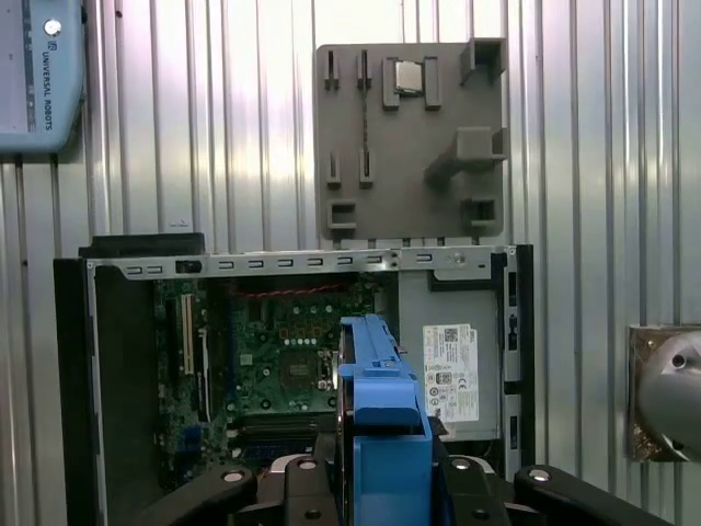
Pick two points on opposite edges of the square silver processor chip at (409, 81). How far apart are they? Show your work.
True size: about 3.7 cm
Endpoints: (409, 61), (409, 94)
Apparent size = 94 - 61 = 33 px
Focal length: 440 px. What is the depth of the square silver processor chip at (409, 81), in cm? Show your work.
Depth = focal length * true size / apparent size = 440 * 3.7 / 33 = 49.3 cm
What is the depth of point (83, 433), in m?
0.324
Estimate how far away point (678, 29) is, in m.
0.494
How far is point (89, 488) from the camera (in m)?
0.325
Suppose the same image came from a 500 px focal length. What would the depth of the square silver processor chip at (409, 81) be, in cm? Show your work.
Depth = focal length * true size / apparent size = 500 * 3.7 / 33 = 56.1 cm
